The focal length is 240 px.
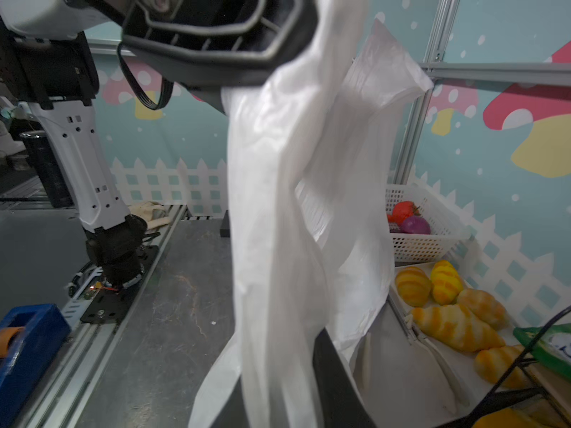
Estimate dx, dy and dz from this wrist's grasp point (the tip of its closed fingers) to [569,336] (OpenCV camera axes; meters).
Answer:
(0.282, 0.068, 0.138)

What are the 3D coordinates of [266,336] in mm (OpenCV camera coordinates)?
(-5, 31, 67)

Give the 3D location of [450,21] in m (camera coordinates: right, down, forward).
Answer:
(0.431, -0.469, 0.592)

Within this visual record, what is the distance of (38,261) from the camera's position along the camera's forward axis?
0.58 meters

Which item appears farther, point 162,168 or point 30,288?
point 162,168

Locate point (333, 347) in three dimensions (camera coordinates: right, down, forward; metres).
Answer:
(0.016, 0.041, 0.080)

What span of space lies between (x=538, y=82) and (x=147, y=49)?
23.23 inches

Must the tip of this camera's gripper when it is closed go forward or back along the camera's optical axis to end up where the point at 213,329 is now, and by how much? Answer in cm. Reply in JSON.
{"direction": "forward", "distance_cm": 35.4}

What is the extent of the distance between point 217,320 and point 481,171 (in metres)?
0.65

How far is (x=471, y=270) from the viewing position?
566 millimetres

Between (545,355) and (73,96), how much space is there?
2.057 feet

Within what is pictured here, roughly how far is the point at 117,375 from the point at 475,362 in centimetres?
57.0

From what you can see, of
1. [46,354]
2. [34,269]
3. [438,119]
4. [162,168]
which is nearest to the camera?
[46,354]

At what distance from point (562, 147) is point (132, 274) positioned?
0.83 meters

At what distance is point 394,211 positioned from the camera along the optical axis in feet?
2.32

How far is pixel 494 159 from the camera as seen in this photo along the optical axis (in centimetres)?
50.1

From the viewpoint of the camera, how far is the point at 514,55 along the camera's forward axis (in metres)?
0.45

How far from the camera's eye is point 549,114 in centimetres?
40.2

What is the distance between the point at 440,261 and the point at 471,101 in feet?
1.21

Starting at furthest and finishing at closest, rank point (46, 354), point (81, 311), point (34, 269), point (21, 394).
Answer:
point (34, 269) → point (81, 311) → point (46, 354) → point (21, 394)

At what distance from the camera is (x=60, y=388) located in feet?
1.21

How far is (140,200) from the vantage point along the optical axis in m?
0.78

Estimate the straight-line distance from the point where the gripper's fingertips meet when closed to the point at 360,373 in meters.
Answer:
0.34

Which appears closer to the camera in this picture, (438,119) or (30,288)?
(30,288)

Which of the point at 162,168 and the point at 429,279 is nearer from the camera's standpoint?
the point at 429,279

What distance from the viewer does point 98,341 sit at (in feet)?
1.40

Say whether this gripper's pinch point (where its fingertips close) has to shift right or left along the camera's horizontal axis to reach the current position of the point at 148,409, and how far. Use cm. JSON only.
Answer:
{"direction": "left", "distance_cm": 19.1}
